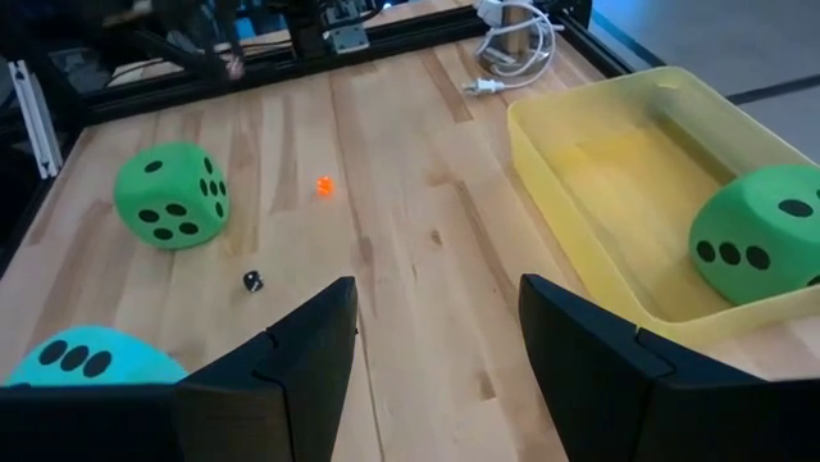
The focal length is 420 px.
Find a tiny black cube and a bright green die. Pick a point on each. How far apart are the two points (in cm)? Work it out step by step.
Tiny black cube: at (251, 280), depth ≈ 37.6 cm
Bright green die: at (172, 200), depth ≈ 37.9 cm
Offset in the image plane ≈ 10.3 cm
Depth offset = 37.9 - 37.6 = 0.3 cm
Straight-line distance = √(offset in the image plane² + depth offset²) = √(10.3² + 0.3²) = 10.3 cm
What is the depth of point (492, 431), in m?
0.280
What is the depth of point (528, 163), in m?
0.388
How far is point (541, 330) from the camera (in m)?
0.092
